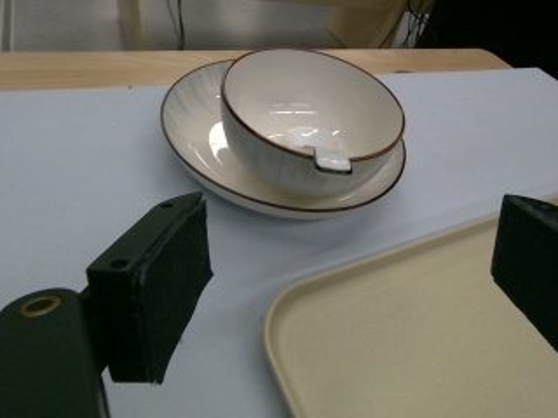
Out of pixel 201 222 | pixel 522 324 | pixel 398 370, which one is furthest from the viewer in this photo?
pixel 522 324

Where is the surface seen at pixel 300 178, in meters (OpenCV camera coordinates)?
(0.012, -0.017, 0.207)

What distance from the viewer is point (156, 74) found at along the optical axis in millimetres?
386

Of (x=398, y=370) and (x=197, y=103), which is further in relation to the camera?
(x=197, y=103)

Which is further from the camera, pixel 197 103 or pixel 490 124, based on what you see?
pixel 490 124

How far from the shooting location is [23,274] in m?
0.20

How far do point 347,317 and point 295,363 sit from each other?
4.0 cm

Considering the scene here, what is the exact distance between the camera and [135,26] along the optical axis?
4.362 ft

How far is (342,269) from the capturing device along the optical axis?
217mm

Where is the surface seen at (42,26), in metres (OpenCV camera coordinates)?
(-0.829, -0.644, 1.412)

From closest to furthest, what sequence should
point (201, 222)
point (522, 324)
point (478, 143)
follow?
point (201, 222), point (522, 324), point (478, 143)

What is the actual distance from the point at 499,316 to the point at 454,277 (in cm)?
3.5

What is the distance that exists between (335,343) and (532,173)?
0.29 metres

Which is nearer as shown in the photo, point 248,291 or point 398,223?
point 248,291

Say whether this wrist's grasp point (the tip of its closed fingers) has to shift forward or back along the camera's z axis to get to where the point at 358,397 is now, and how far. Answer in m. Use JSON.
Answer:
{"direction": "forward", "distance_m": 0.071}

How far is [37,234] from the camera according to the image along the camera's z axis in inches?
8.60

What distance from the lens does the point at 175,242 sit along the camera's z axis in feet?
0.27

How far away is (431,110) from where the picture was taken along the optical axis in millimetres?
395

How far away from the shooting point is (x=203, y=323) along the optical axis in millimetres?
199

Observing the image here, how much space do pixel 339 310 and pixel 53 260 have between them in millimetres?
154

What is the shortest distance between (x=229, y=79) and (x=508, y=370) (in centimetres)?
23.6

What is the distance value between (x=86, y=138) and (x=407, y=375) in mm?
259

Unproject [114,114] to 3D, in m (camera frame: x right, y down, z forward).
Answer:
(-0.125, -0.073, 0.302)

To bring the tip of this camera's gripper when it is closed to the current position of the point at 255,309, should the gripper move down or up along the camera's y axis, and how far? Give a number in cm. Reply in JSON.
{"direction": "down", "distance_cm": 5.3}

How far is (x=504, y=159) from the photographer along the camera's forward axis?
0.36m

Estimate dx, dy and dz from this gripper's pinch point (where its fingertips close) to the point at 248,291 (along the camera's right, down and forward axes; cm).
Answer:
(-3.7, 4.4, 10.5)

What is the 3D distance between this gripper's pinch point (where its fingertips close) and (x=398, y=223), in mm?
176
